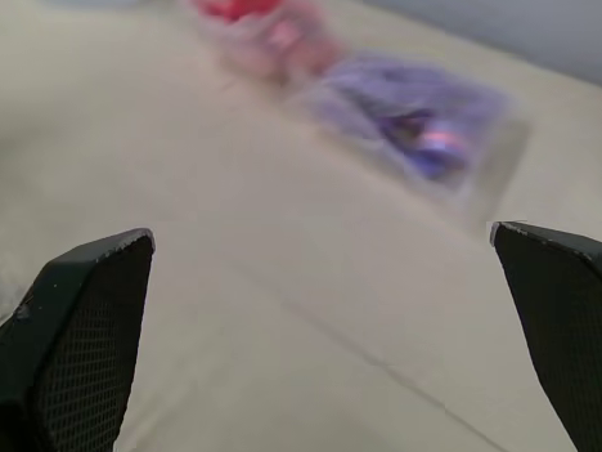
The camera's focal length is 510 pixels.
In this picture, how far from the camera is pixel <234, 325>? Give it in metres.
Approximately 0.320 metres
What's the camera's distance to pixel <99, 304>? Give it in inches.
Approximately 2.9 inches
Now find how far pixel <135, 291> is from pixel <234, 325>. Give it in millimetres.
Approximately 235 millimetres
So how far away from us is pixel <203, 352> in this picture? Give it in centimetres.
Approximately 30.6 centimetres
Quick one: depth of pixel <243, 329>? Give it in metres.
Approximately 0.319 metres
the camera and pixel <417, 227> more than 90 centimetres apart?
No
